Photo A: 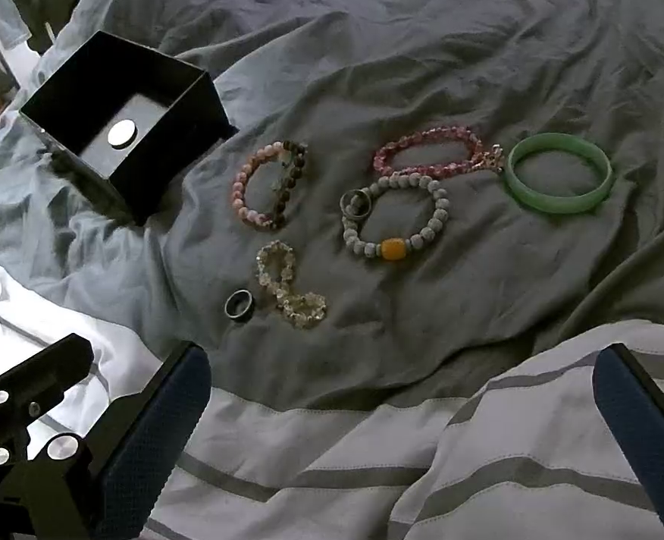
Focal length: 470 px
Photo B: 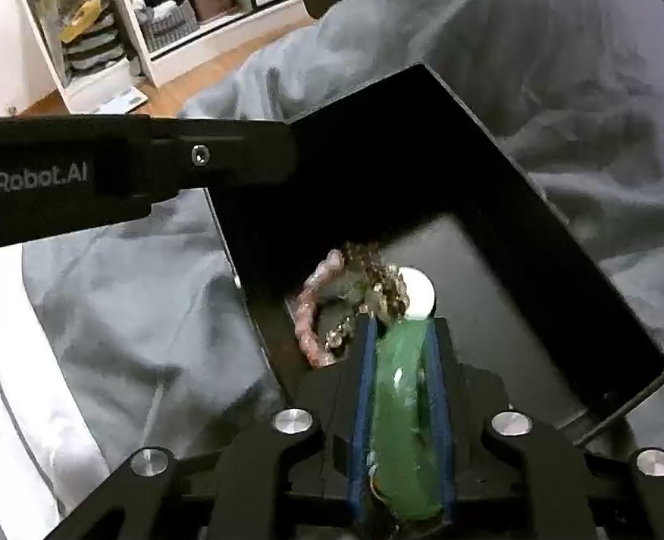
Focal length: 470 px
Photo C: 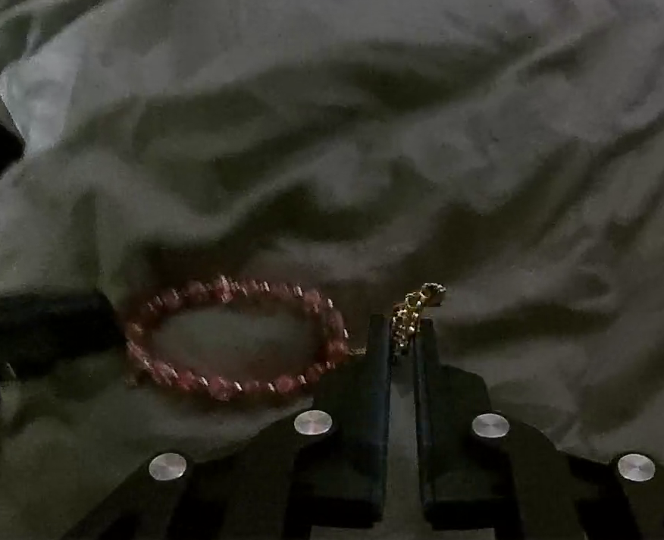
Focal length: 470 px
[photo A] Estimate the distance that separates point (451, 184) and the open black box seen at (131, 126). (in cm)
roughly 30.2 centimetres
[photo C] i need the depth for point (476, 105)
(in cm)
roughly 16.0 centimetres
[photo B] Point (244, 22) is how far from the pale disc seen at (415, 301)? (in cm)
roughly 200.0 centimetres
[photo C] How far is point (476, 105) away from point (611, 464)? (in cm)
roughly 13.5 centimetres
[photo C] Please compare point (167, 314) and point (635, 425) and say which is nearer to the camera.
point (635, 425)
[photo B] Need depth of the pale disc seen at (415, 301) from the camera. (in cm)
roughly 21.6 centimetres
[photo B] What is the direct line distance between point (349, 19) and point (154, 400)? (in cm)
roughly 21.7 centimetres
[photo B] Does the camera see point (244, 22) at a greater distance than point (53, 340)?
yes
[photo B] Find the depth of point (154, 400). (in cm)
roughly 19.5 centimetres
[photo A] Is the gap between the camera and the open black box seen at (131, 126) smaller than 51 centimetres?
yes
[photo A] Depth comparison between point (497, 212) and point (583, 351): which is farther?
point (497, 212)
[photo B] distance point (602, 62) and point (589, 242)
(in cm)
roughly 10.4 centimetres
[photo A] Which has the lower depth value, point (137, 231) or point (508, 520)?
point (508, 520)
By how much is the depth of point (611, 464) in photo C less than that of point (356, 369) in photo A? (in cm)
17.8 centimetres
